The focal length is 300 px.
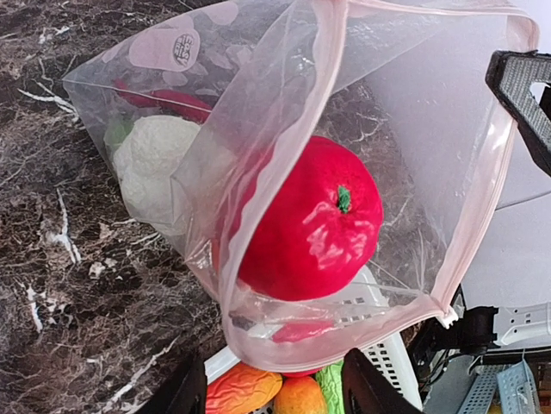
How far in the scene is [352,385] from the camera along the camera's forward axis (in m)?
0.067

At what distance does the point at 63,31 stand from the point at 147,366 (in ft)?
1.251

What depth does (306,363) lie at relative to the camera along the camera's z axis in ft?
0.389

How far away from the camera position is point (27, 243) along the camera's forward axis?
197mm

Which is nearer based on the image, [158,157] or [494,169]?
[494,169]

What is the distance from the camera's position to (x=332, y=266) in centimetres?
11.1

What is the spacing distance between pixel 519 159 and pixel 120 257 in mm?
713

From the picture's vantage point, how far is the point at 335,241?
110 millimetres

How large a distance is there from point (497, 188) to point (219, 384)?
0.238m

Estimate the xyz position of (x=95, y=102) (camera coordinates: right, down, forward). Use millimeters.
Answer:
(-180, -110, 259)

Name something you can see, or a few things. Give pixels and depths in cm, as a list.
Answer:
- white cauliflower [158,160]: 19.9 cm
- red apple [310,221]: 10.6 cm
- zipper [487,215]: 10.9 cm

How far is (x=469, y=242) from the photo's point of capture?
4.66 inches

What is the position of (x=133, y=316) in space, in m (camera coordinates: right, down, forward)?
(-0.121, 0.098, 0.236)

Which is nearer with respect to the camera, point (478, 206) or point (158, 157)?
point (478, 206)

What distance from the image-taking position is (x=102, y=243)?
0.781 ft

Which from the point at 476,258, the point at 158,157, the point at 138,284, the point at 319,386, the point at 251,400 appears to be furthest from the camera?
the point at 476,258

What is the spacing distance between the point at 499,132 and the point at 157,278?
0.278 meters

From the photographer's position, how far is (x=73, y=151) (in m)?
0.239
